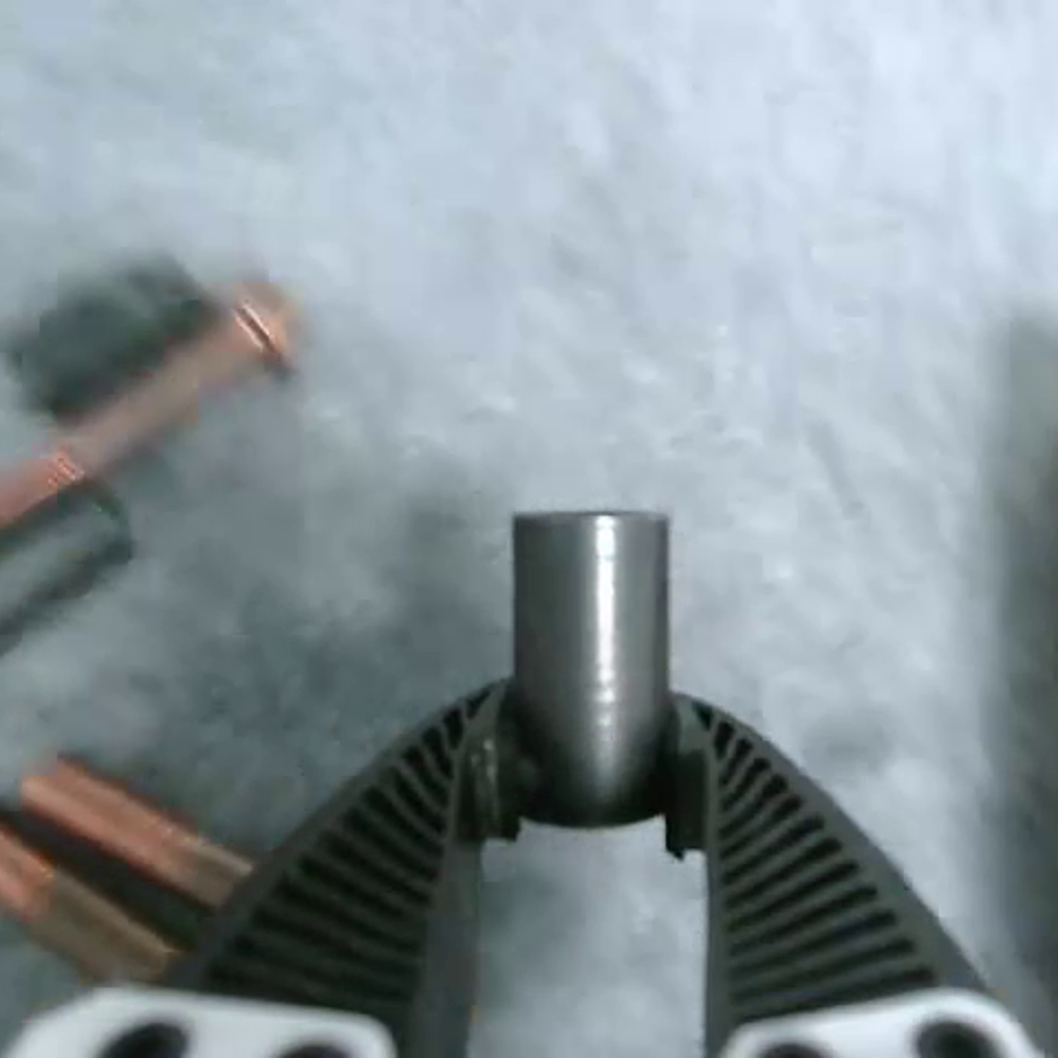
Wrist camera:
Question: For a two-finger grasp, how wide is the dark sleeve at 589,651? Report lengths in millimeters. Format: JSON
Answer: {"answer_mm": 18}

Question: What is the length of the dark sleeve at 589,651 at its widest or tallest, whichever is longer? Report lengths in millimeters. Format: JSON
Answer: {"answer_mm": 36}

